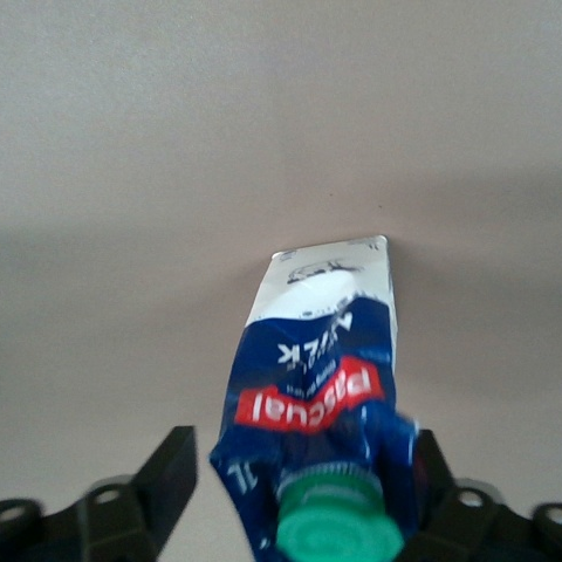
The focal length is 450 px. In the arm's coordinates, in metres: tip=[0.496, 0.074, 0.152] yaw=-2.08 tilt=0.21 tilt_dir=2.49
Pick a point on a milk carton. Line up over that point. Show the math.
Milk carton: pixel (322, 385)
Where the gripper would land: (306, 447)
Error right in the image ≈ 0.006 m
Error up in the image ≈ 0.030 m
Image right, in the arm's axes = (cos(yaw), sin(yaw)) = (cos(-2.08), sin(-2.08)) = (-0.487, -0.873)
Image up, in the arm's axes = (-sin(yaw), cos(yaw)) = (0.873, -0.487)
Move = error right × image right + error up × image up = 0.006 × (-0.487, -0.873) + 0.030 × (0.873, -0.487) = (0.023, -0.020) m
New position = tip + move = (0.496, 0.074) + (0.023, -0.020) = (0.519, 0.054) m
Distance to move = √(0.023² + (-0.020)²) = 0.030 m
Lined up to begin with (within 0.02 m)? 0.030 ≥ 0.02, so no
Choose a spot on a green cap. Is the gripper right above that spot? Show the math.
Green cap: pixel (340, 528)
Where the gripper would land: (306, 447)
Error right in the image ≈ 0.012 m
Error up in the image ≈ 0.009 m (as if seen from straight overhead; perspective puts the point's pixel below the landing spot)
Image right, in the arm's axes = (cos(yaw), sin(yaw)) = (cos(-2.08), sin(-2.08)) = (-0.487, -0.873)
Image up, in the arm's axes = (-sin(yaw), cos(yaw)) = (0.873, -0.487)
Move = error right × image right + error up × image up = 0.012 × (-0.487, -0.873) + 0.009 × (0.873, -0.487) = (0.002, -0.015) m
New position = tip + move = (0.496, 0.074) + (0.002, -0.015) = (0.498, 0.059) m
Distance to move = √(0.002² + (-0.015)²) = 0.015 m
Lined up (within 0.02 m)? 0.015 < 0.02, so yes
